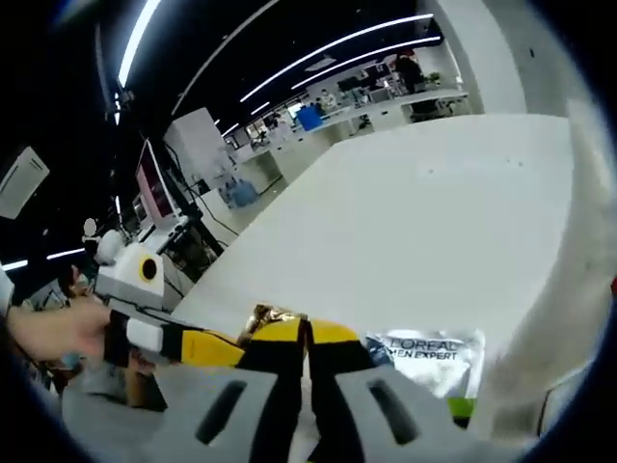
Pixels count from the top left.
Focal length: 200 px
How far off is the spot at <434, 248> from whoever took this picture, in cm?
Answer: 22.0 centimeters
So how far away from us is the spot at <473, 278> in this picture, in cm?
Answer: 15.8 centimeters
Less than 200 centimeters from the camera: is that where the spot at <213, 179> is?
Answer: No
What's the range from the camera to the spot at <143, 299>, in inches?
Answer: 5.8 inches
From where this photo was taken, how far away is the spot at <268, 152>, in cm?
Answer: 345.4 centimeters
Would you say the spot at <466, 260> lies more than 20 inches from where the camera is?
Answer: No
